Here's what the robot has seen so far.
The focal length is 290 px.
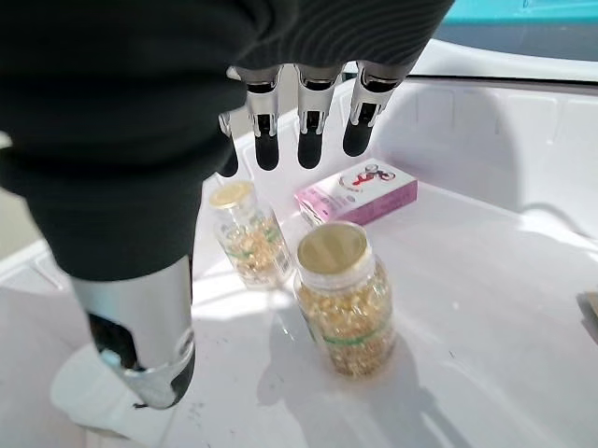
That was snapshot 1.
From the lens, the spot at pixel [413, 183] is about 289 mm away.
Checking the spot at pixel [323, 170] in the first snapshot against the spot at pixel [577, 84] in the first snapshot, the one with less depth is the spot at pixel [577, 84] in the first snapshot.
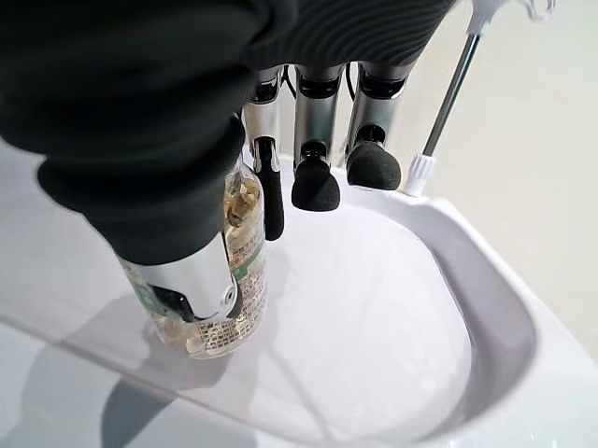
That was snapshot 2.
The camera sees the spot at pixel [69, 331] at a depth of 150 mm.
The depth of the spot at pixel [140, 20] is 42 mm.
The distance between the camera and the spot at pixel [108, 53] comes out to 43 mm.
